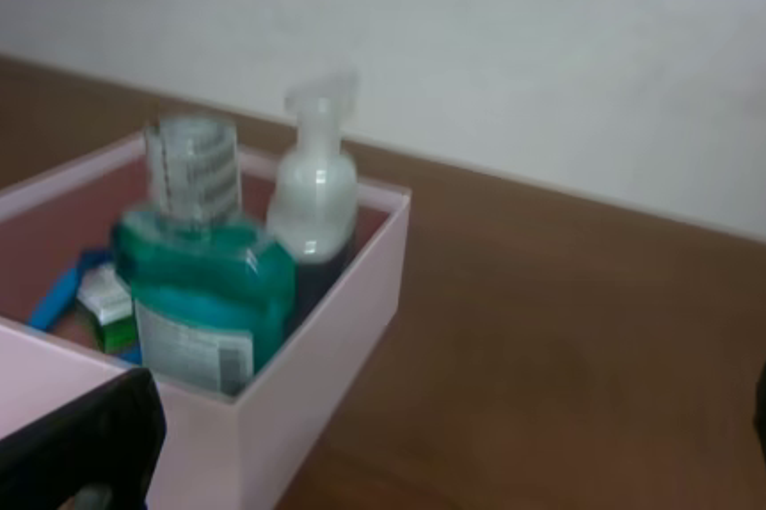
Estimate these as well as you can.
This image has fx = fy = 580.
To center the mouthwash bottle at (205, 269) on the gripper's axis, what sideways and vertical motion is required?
The in-plane displacement from the gripper axis to the mouthwash bottle at (205, 269) amounts to 0.089 m left and 0.047 m down.
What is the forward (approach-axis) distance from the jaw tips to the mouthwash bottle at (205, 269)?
Moving straight along its axis, the tool tip reaches the level of the mouthwash bottle at (205, 269) after 0.113 m.
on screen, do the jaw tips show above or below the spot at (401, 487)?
The jaw tips appear above the spot at (401, 487) in the picture.
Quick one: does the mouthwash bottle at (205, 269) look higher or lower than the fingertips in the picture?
The mouthwash bottle at (205, 269) is higher in the picture.
